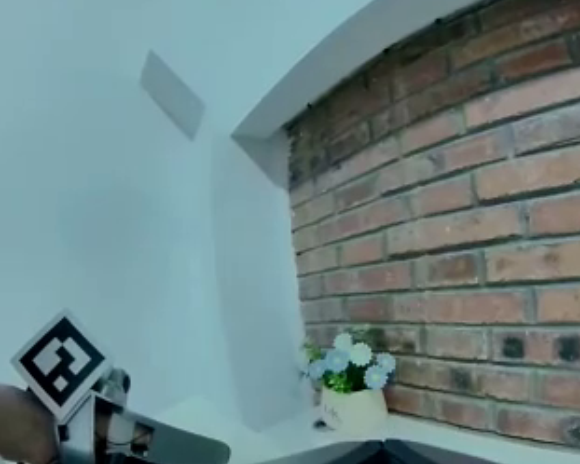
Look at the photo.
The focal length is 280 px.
I want to know how far the spot at 187,73 is from the camera. In millimetres, please. Tell me briefly.
Answer: The depth is 711 mm.
I want to know how far the spot at 319,222 is from the camera. In millimetres, please. Tell me briefly.
Answer: The depth is 652 mm.
I want to know how far the spot at 345,299 is from the camera. In millimetres, please. Tell me briefly.
Answer: The depth is 561 mm.
I want to know how far the spot at 528,177 is from the camera. In millimetres, please. Tell me briefly.
Answer: The depth is 286 mm.
